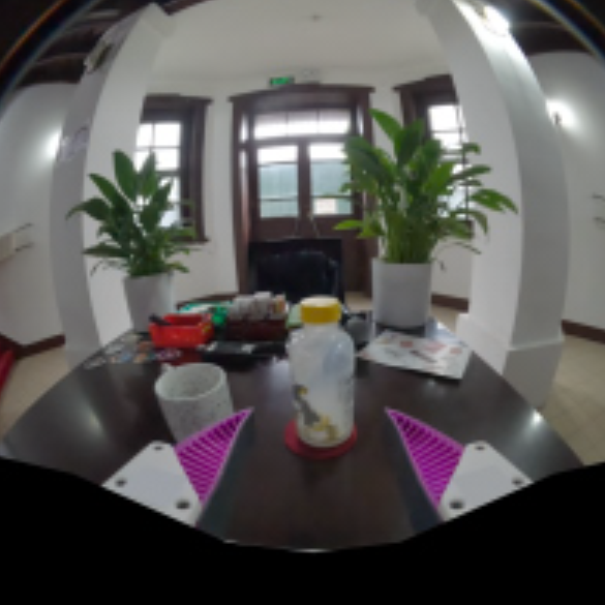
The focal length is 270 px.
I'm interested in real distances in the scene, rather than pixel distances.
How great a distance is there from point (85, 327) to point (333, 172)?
11.275 feet

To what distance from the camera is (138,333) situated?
66.9cm

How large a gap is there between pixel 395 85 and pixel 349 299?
10.260 ft

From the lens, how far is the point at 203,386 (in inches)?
13.41

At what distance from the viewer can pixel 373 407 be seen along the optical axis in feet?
1.14

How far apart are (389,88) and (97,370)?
408.3 centimetres

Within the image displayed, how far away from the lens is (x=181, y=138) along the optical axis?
3.03 m

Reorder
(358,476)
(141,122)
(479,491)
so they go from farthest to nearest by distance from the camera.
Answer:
(141,122)
(358,476)
(479,491)

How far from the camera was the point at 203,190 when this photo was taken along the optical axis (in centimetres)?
328.1

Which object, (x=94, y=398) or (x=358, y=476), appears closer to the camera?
(x=358, y=476)

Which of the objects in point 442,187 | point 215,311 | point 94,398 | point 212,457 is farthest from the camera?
point 215,311

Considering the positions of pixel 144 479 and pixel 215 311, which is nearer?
pixel 144 479

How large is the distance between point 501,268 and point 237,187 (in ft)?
10.29

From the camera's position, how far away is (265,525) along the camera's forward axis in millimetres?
179

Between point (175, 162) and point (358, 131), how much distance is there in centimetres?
257.0

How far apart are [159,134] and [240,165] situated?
1335 mm

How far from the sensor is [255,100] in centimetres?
292.3

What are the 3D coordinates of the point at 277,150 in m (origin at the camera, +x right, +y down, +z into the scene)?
(-0.369, -2.141, 3.393)

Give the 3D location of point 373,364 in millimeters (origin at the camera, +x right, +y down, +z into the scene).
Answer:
(128, 112, 470)

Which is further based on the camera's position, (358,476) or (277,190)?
(277,190)

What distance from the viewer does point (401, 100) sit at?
2.63 m

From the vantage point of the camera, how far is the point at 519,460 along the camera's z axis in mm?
188

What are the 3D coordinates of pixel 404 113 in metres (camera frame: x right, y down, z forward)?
(1.289, -2.463, 2.681)
